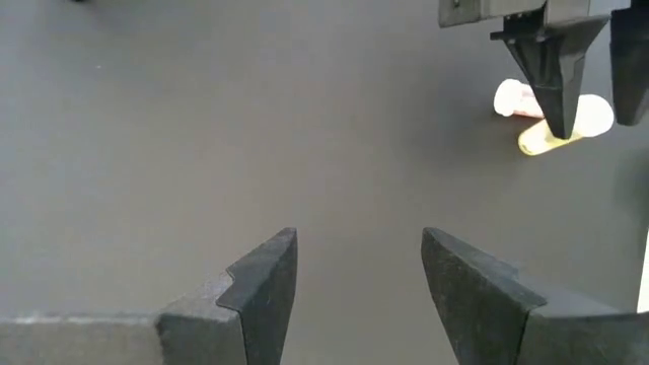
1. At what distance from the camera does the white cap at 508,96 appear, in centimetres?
It's about 25.9 cm away.
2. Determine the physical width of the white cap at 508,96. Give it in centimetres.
Approximately 1.9 cm.
